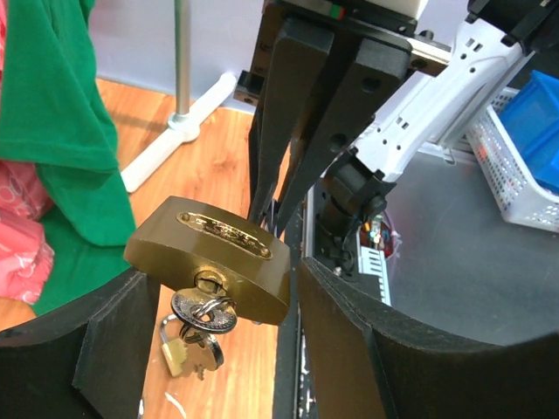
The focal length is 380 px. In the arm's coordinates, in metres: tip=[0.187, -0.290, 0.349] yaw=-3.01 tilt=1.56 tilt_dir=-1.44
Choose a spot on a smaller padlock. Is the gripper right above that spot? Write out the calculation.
Smaller padlock: at (175, 364)
Where the gripper would land: (225, 260)
Error right in the picture ~ -0.019 m
Error up in the picture ~ 0.058 m (measured parallel to the ground, though from here the point appears below the landing spot)
Picture right, in the arm's axes = (cos(yaw), sin(yaw)) = (cos(-3.01), sin(-3.01)) = (-0.991, -0.131)
Picture up, in the arm's axes = (-sin(yaw), cos(yaw)) = (0.131, -0.991)
Move = error right * picture right + error up * picture up = -0.019 * (-0.991, -0.131) + 0.058 * (0.131, -0.991) = (0.026, -0.055) m
Goal = tip + move = (0.187, -0.290) + (0.026, -0.055) = (0.213, -0.345) m
Length of the move = sqrt(0.026**2 + (-0.055)**2) = 0.061 m
Lined up (within 0.02 m)? 0.061 >= 0.02, so no
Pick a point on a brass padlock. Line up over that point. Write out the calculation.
Brass padlock: at (194, 243)
Where the gripper would land: (225, 260)
Error right in the picture ~ -0.013 m
Error up in the picture ~ -0.009 m (measured parallel to the ground, though from here the point appears above the landing spot)
Picture right, in the arm's axes = (cos(yaw), sin(yaw)) = (cos(-3.01), sin(-3.01)) = (-0.991, -0.131)
Picture up, in the arm's axes = (-sin(yaw), cos(yaw)) = (0.131, -0.991)
Move = error right * picture right + error up * picture up = -0.013 * (-0.991, -0.131) + (-0.009) * (0.131, -0.991) = (0.012, 0.011) m
Goal = tip + move = (0.187, -0.290) + (0.012, 0.011) = (0.199, -0.279) m
Length of the move = sqrt(0.012**2 + 0.011**2) = 0.016 m
Lined up to begin with (within 0.02 m)? 0.016 < 0.02, so yes
